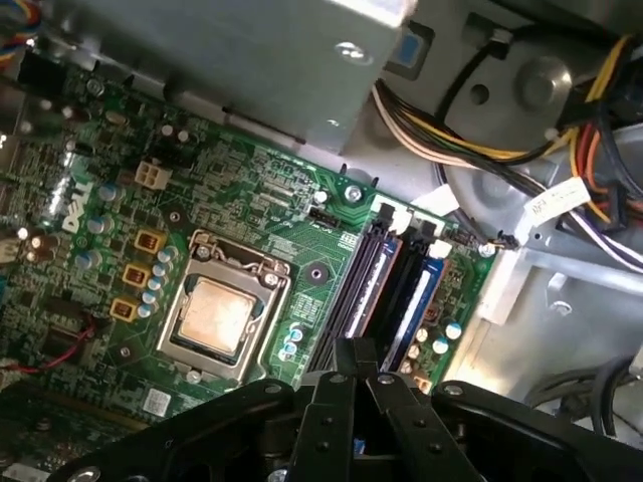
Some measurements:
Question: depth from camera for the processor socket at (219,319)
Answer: 19.7 centimeters

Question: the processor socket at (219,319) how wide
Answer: 5.1 centimeters

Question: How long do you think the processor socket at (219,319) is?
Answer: 7.1 centimeters

